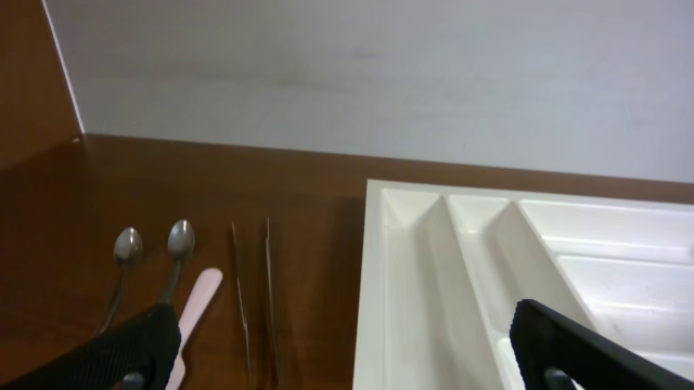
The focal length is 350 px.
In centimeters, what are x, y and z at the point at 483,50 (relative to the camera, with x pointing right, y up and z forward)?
(20.1, 21.8, 52.5)

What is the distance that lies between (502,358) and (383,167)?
380mm

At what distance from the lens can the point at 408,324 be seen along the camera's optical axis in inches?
12.13

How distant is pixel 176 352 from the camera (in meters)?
0.096

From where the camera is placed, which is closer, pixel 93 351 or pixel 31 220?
pixel 93 351

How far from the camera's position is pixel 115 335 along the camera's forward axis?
0.073 metres

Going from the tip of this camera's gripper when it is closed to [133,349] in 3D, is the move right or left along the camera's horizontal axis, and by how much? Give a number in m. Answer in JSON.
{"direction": "left", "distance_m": 0.046}

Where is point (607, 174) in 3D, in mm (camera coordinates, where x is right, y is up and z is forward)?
(446, 36, 600)

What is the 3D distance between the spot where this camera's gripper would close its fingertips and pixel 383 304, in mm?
168

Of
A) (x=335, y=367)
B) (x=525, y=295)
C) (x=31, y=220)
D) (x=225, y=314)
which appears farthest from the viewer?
(x=31, y=220)

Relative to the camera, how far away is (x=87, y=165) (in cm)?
54.1

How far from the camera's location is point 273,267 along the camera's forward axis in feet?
1.188

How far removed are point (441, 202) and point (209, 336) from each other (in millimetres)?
277

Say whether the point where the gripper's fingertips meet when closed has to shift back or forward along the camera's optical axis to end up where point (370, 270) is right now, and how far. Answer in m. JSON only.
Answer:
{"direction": "forward", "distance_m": 0.189}

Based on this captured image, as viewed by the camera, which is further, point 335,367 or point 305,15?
point 305,15

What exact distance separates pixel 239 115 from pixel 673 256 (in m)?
0.642

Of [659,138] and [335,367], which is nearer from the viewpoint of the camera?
[335,367]

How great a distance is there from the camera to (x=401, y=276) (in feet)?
1.181

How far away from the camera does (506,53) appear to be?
523 mm

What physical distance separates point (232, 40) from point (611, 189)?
25.37 inches

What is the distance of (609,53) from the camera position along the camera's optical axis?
511 mm

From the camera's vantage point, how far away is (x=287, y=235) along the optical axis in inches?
16.12

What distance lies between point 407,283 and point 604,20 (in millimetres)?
473

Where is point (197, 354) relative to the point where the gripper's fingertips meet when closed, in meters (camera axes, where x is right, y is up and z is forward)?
(-0.116, -0.090, 0.176)

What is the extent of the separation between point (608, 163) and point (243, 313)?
623 millimetres

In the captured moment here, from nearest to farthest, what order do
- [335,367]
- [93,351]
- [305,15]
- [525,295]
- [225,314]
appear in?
1. [93,351]
2. [335,367]
3. [225,314]
4. [525,295]
5. [305,15]

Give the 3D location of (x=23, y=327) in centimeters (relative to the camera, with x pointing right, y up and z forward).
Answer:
(-26.6, -10.8, 28.6)
